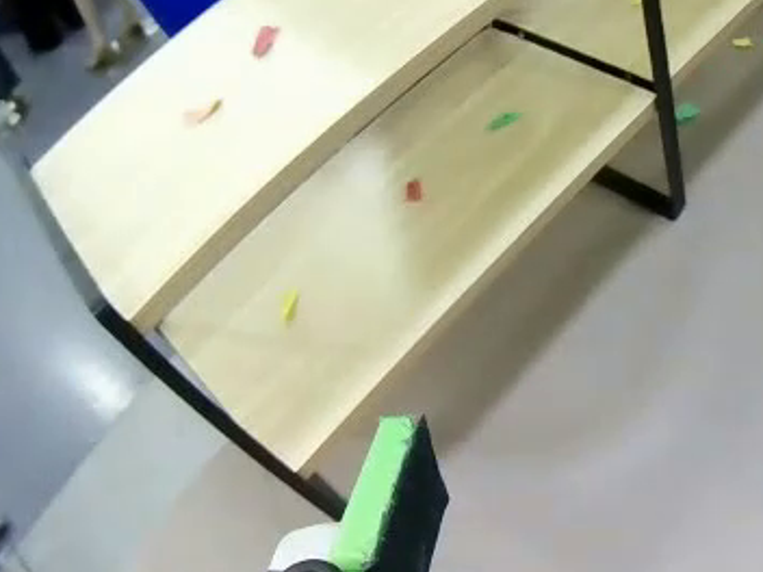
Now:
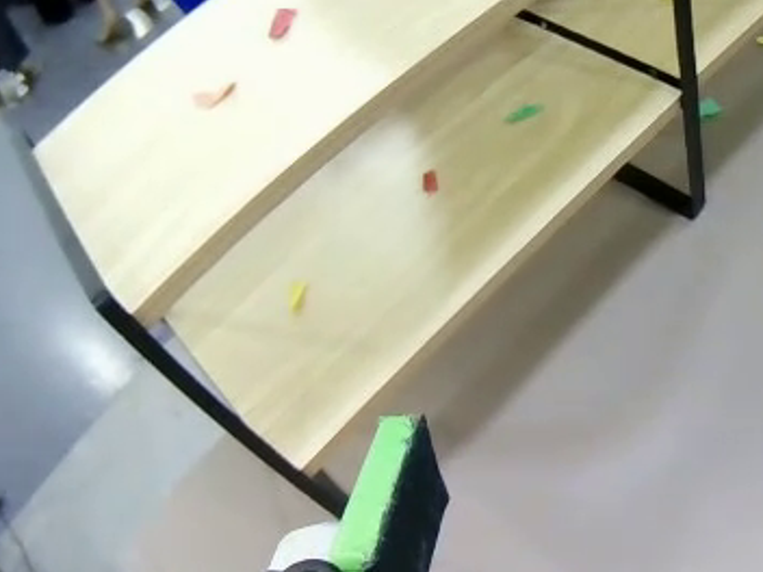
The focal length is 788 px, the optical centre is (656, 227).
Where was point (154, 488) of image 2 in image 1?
[158, 507]
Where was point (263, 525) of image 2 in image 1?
[263, 528]
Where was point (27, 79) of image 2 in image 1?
[18, 107]
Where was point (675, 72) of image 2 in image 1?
[649, 76]
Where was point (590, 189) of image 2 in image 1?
[570, 191]
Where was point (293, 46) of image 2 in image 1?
[276, 62]
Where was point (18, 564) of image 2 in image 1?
out of view
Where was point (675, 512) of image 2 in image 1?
[664, 504]
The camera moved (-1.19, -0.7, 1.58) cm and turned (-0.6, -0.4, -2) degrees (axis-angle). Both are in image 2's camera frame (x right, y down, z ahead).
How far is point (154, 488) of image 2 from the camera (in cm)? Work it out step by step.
Match in image 1: (158, 507)
Lens distortion: too large to triangulate
Estimated depth ~ 142.4 cm
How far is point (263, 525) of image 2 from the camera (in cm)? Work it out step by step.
Match in image 1: (263, 528)
Lens distortion: too large to triangulate
Estimated depth ~ 57.4 cm
